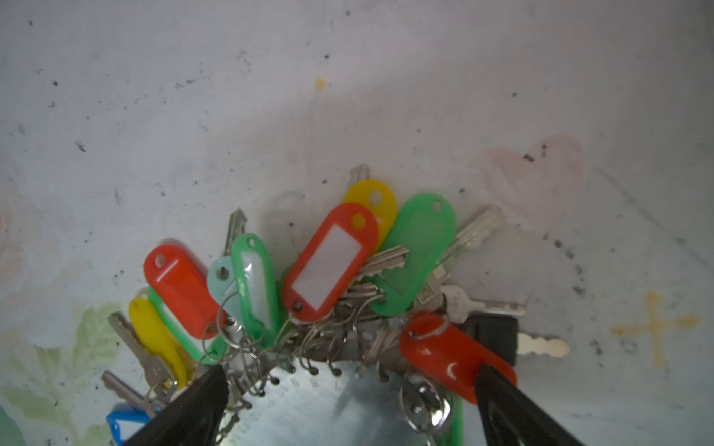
- the green tag at (251, 262) vertical displacement from gripper boresight, wrist camera (millimeters; use signs: + is up): +34
- the red tag at (340, 246) fingertip range (millimeters): 46
- remaining stroke from fingertips to the yellow tag at (370, 194) (millimeters): 34
- camera-to-green tag at (251, 262) distance (millimeters): 100
